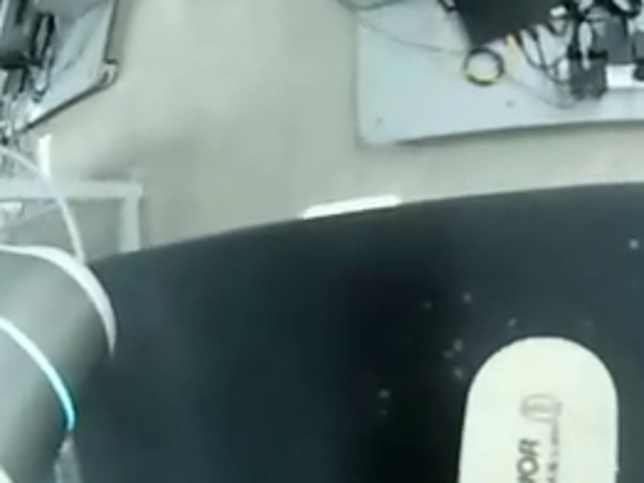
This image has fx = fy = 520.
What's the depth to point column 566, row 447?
0.184 metres
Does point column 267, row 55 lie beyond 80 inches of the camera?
no
